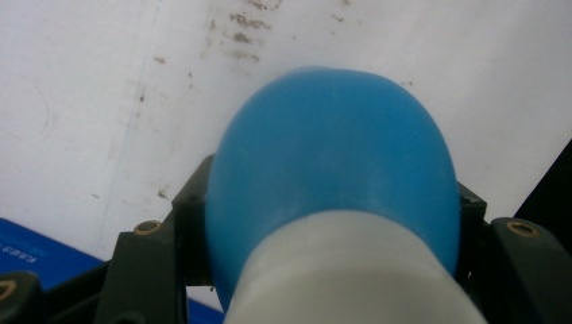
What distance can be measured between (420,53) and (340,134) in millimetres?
160

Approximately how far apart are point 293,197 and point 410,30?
6.93 inches

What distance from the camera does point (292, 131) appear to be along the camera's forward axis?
7.4 centimetres

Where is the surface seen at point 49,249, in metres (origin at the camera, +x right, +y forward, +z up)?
(-0.200, 0.245, -0.073)

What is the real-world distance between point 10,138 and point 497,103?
0.37 meters

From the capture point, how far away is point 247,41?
0.659 ft

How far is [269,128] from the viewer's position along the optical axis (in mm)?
76

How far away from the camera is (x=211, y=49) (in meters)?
0.20

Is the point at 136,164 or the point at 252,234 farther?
the point at 136,164

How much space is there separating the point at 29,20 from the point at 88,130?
3.27 inches

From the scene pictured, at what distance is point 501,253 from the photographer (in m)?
0.07

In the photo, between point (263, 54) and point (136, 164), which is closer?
point (263, 54)

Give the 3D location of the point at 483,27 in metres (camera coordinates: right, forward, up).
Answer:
(0.128, 0.189, 0.088)

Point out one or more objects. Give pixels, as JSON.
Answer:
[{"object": "white neck band", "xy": [341, 263]}]

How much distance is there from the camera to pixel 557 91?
0.20 metres

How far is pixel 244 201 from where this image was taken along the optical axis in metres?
0.07

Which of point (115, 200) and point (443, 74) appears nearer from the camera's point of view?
point (443, 74)

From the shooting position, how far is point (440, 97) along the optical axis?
0.664 feet
